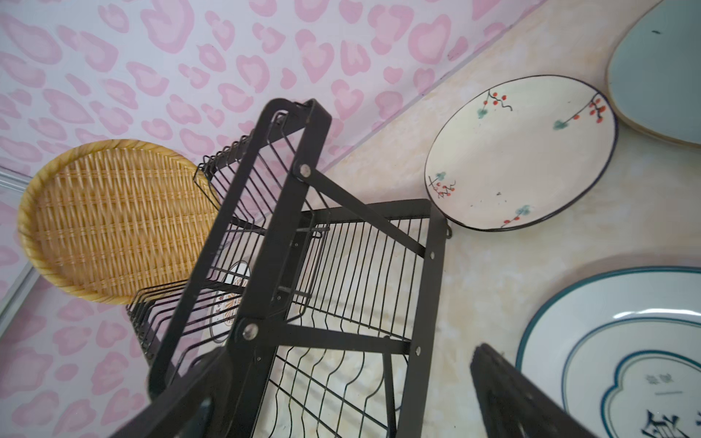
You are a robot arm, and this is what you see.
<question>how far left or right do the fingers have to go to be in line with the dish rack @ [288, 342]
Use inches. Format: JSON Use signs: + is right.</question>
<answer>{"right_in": -1.4}</answer>
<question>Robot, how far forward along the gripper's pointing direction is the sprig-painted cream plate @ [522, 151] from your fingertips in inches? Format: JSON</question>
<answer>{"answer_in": 9.6}</answer>
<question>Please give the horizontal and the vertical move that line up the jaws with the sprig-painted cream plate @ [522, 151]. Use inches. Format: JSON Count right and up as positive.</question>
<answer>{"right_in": 8.6, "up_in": 0.9}</answer>
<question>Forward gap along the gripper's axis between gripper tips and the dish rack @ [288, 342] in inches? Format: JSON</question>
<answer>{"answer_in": 1.6}</answer>
